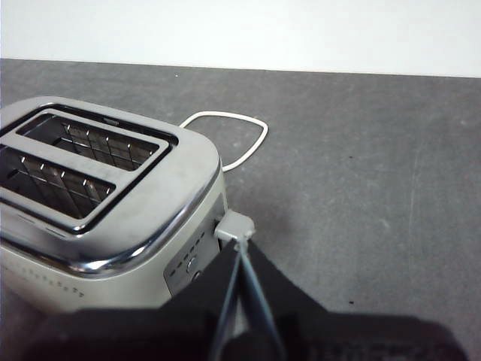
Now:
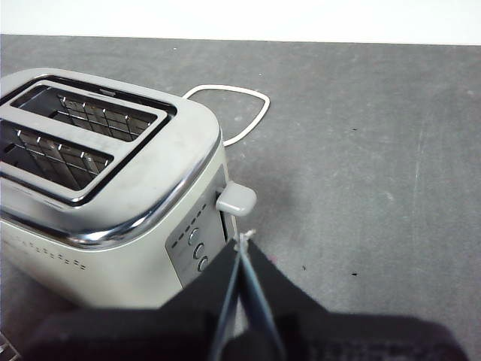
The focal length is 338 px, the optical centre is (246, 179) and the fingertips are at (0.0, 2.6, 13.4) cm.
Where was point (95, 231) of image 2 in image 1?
[95, 260]
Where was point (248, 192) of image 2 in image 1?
[246, 220]
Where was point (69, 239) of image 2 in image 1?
[69, 267]
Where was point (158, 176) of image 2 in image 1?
[159, 205]
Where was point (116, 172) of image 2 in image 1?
[117, 201]
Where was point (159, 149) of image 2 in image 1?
[160, 179]
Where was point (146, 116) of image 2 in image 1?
[148, 145]
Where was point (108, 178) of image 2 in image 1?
[110, 207]
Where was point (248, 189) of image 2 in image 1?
[246, 217]
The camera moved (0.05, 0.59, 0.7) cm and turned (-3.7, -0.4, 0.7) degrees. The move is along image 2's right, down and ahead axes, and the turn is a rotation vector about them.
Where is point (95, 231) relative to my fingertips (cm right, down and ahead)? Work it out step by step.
In image 1: (95, 260)
Lens distortion: small
Corrected for the turn = (95, 260) rotated by (3.7, 0.4, -0.7) degrees = (101, 239)
Parallax in y = 239 − 231 = 8 px, too small to triangulate
Depth by eye ≈ 20.6 cm
Right of the camera = (x − centre x) × depth / focal length = (95 − 246) × 20.6 / 338 = -9.2 cm
Down from the camera = (y − centre y) × depth / focal length = (231 − 179) × 20.6 / 338 = 3.2 cm
From the fingertips = (right, down, depth) − fingertips = (-9.2, 3.2, 20.6) − (0.0, 2.6, 13.4) = (-9.2, 0.6, 7.2) cm
Between the fingers? no
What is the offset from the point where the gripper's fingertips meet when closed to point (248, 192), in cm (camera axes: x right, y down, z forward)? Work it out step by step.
In image 1: (246, 220)
Lens distortion: small
Corrected for the turn = (246, 220) rotated by (3.7, 0.4, -0.7) degrees = (249, 198)
Parallax in y = 198 − 192 = 6 px, too small to triangulate
Depth by eye ≈ 28.3 cm
Right of the camera = (x − centre x) × depth / focal length = (248 − 246) × 28.3 / 338 = 0.2 cm
Down from the camera = (y − centre y) × depth / focal length = (192 − 179) × 28.3 / 338 = 1.1 cm
From the fingertips = (right, down, depth) − fingertips = (0.2, 1.1, 28.3) − (0.0, 2.6, 13.4) = (0.2, -1.5, 14.9) cm
Between the fingers? no
